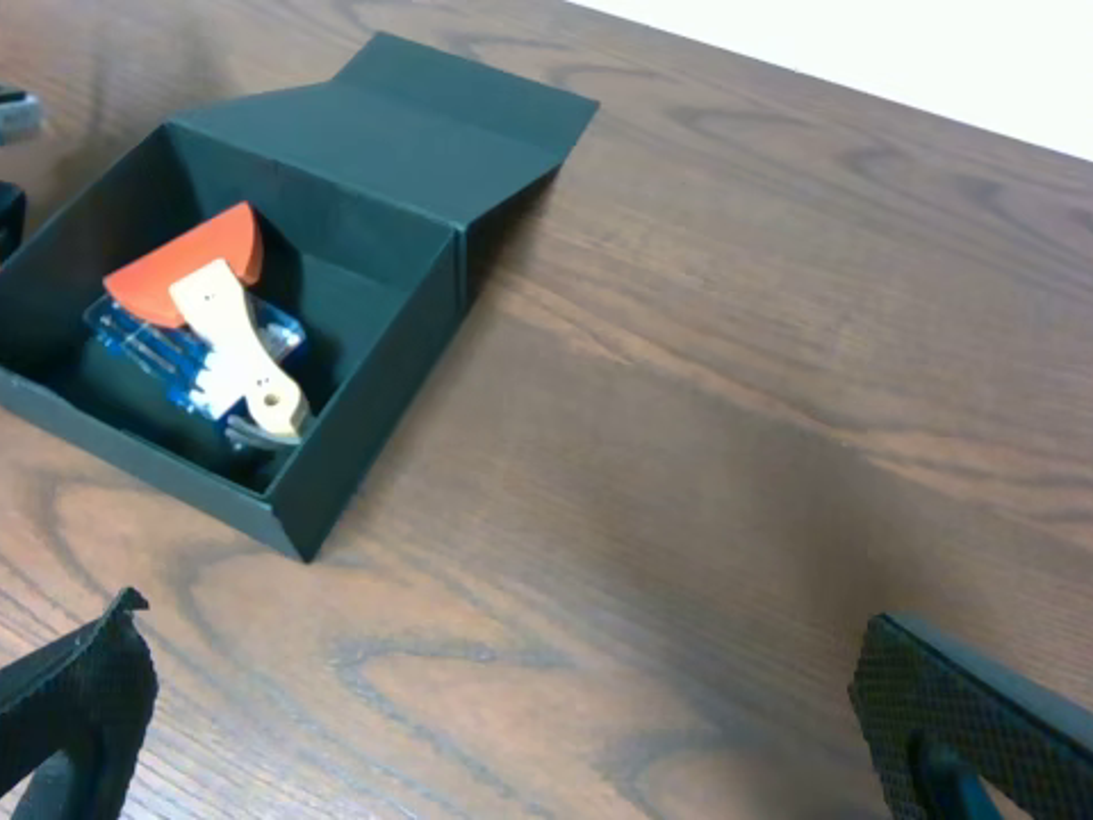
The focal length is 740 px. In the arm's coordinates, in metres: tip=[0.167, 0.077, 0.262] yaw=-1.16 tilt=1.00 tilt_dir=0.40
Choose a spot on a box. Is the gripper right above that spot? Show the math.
Box: at (379, 160)
Where the gripper would land: below the image
Gap right in the image ≈ -0.071 m
Gap up in the image ≈ 0.351 m
Image right, in the arm's axes = (cos(yaw), sin(yaw)) = (cos(-1.16), sin(-1.16)) = (0.399, -0.917)
Image up, in the arm's axes = (-sin(yaw), cos(yaw)) = (0.917, 0.399)
Move = gap right × image right + gap up × image up = -0.071 × (0.399, -0.917) + 0.351 × (0.917, 0.399) = (0.294, 0.205) m
Target = tip + move = (0.167, 0.077) + (0.294, 0.205) = (0.461, 0.282) m
Distance to move = √(0.294² + 0.205²) = 0.358 m
Lined up (within 0.02 m)? 0.358 ≥ 0.02, so no
